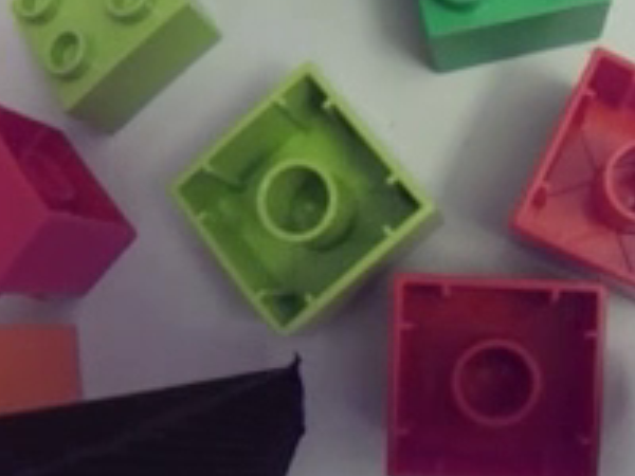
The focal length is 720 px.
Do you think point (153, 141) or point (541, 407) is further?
point (153, 141)

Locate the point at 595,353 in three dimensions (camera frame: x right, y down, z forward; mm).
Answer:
(40, 17, 99)

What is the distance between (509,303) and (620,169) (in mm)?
27

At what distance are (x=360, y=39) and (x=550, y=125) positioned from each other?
40 mm

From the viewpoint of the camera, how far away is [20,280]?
12.3cm

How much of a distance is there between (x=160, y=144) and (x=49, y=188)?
0.093 ft

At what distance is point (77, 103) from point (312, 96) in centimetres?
4.7

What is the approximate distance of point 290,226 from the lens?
0.117 metres

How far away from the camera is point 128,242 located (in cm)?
14.3

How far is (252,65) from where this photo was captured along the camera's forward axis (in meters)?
0.141

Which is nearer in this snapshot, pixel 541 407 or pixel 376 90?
pixel 541 407

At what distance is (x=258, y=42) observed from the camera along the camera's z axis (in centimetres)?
14.2

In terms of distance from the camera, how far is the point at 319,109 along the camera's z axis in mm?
121

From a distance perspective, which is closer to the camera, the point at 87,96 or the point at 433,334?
the point at 433,334

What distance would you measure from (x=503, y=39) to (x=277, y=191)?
0.046 metres

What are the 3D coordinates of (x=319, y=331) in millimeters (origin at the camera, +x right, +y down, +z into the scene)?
(0, 17, 133)

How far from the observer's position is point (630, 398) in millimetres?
117

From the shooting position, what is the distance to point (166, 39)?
13.2cm

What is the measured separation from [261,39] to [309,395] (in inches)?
2.74

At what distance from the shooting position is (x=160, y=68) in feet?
0.454

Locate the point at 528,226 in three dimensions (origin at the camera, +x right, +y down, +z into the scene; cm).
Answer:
(3.1, -0.2, 10.3)
